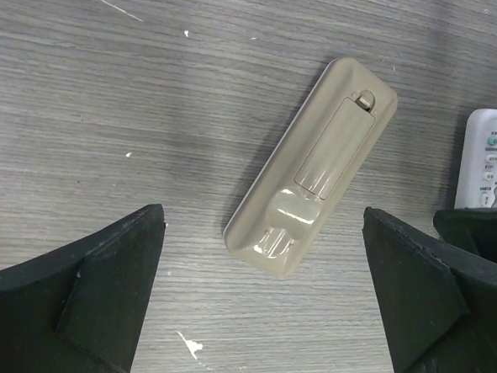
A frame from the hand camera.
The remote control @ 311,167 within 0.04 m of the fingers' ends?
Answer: no
